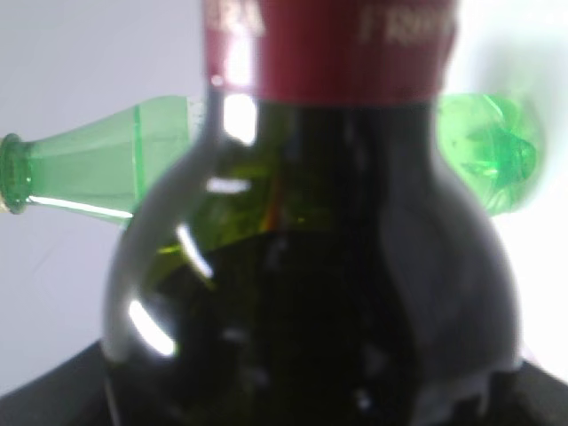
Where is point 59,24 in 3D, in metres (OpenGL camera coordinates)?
(-0.195, 0.150, -0.376)

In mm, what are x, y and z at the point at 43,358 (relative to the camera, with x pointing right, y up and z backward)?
(-254, -167, -459)

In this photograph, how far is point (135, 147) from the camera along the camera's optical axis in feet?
0.548

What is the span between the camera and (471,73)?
0.655 ft

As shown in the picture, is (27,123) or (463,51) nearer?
(463,51)

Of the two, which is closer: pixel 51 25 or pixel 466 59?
pixel 466 59

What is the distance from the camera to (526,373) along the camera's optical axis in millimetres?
76

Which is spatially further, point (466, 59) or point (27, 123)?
point (27, 123)

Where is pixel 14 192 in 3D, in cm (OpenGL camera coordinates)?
(-10.3, 0.3, -16.7)

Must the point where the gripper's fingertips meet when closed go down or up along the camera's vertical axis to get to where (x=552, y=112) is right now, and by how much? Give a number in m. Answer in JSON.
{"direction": "up", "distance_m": 0.063}

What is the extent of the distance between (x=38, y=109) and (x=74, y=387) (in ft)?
1.267

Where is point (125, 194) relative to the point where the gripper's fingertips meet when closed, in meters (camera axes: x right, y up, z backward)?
(-0.065, 0.034, -0.050)

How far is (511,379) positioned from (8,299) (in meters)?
0.485

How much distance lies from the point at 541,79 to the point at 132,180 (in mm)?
157

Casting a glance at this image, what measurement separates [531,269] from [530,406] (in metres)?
0.117

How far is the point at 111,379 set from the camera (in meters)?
0.075

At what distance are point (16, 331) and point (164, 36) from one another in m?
0.329

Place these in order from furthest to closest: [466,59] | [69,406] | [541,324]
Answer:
1. [466,59]
2. [541,324]
3. [69,406]

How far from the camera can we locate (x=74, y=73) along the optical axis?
38.8 cm

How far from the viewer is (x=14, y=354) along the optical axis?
0.453 meters

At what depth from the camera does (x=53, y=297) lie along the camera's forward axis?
44.4 centimetres

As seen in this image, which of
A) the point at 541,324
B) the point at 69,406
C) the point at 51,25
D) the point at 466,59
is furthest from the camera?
the point at 51,25

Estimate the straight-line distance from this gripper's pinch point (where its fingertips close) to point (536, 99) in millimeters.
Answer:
121

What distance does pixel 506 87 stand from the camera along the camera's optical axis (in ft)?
0.582

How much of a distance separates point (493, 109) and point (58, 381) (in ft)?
0.591

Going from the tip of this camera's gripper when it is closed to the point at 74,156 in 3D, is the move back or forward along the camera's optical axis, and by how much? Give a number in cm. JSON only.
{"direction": "forward", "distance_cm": 4.9}

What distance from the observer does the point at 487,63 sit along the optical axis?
189 mm
